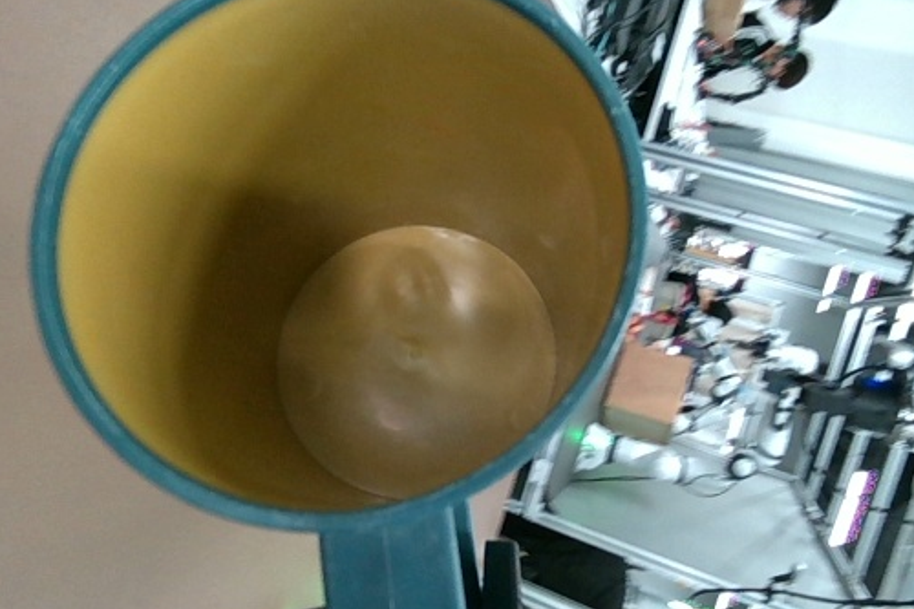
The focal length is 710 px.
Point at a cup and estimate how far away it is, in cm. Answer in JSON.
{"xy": [337, 238], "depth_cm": 16.8}
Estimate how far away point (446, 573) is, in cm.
10.3
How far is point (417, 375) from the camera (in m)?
0.172
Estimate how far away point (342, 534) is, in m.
0.101
